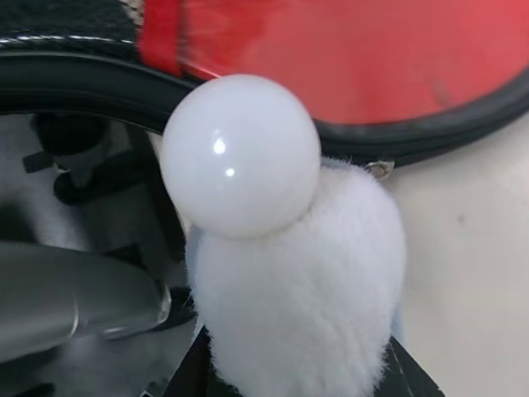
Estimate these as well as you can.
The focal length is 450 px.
In the real world, how wide is the glossy white ball at (x=239, y=153), in meters? Digits only. -> 0.022
How far does the glossy white ball at (x=239, y=153) lie from the point of view of this shot, in meters? Digits only. -> 0.058
